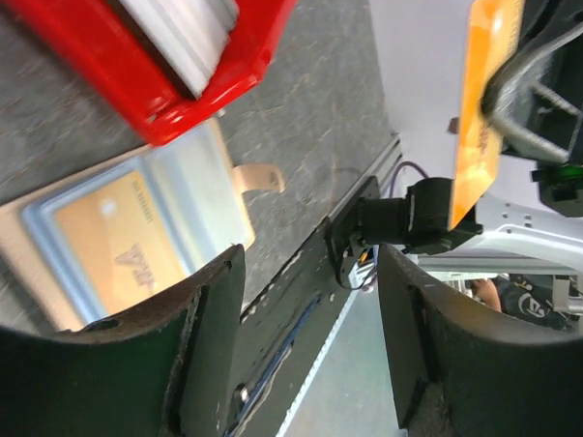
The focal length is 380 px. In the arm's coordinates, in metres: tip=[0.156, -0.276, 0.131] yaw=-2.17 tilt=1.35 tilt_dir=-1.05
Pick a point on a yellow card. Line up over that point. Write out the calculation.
Yellow card: pixel (112, 228)
Going straight down, the gripper lands at: (127, 263)
Offset right in the image ~ -0.010 m
Offset up in the image ~ 0.017 m
Image right, in the arm's axes = (cos(yaw), sin(yaw)) = (cos(-2.17), sin(-2.17)) = (-0.564, -0.826)
Image up, in the arm's axes = (-sin(yaw), cos(yaw)) = (0.826, -0.564)
Move = offset right * image right + offset up * image up = -0.010 * (-0.564, -0.826) + 0.017 * (0.826, -0.564) = (0.020, -0.001) m
New position = tip + move = (0.156, -0.276) + (0.020, -0.001) = (0.176, -0.277) m
Distance to move = sqrt(0.020**2 + (-0.001)**2) = 0.02002 m
Already lined up (within 0.02 m)? 0.02002 >= 0.02, so no
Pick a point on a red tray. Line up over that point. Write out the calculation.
Red tray: pixel (59, 4)
Going straight down, the gripper lands at: (127, 263)
Offset right in the image ~ -0.062 m
Offset up in the image ~ 0.100 m
Image right, in the arm's axes = (cos(yaw), sin(yaw)) = (cos(-2.17), sin(-2.17)) = (-0.564, -0.826)
Image up, in the arm's axes = (-sin(yaw), cos(yaw)) = (0.826, -0.564)
Move = offset right * image right + offset up * image up = -0.062 * (-0.564, -0.826) + 0.100 * (0.826, -0.564) = (0.118, -0.005) m
New position = tip + move = (0.156, -0.276) + (0.118, -0.005) = (0.274, -0.281) m
Distance to move = sqrt(0.118**2 + (-0.005)**2) = 0.118 m
Already lined up (within 0.02 m)? 0.118 >= 0.02, so no
